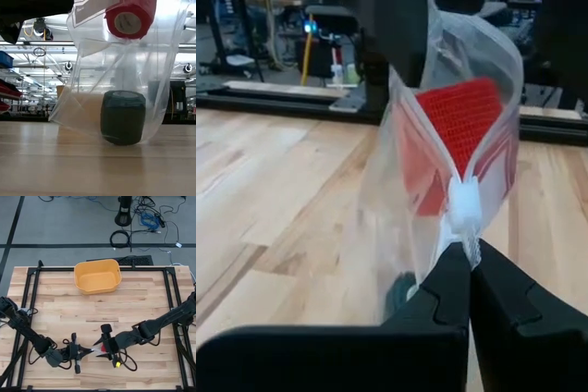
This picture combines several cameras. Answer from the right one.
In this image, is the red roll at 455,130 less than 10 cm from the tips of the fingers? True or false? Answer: true
